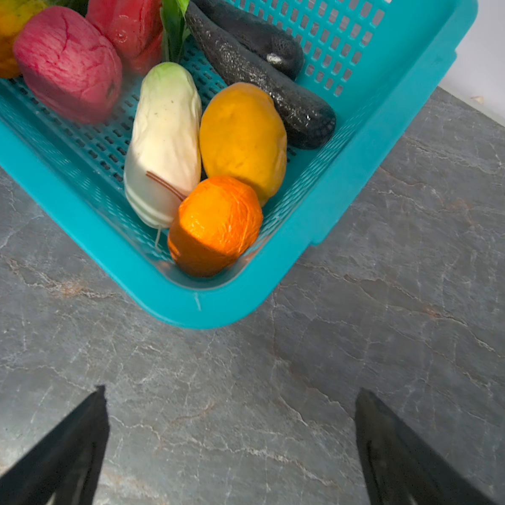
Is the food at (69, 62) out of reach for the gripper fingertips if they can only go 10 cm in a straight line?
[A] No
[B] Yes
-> B
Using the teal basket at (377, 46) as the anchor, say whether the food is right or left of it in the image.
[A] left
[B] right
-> A
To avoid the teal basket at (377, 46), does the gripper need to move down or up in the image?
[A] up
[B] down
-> B
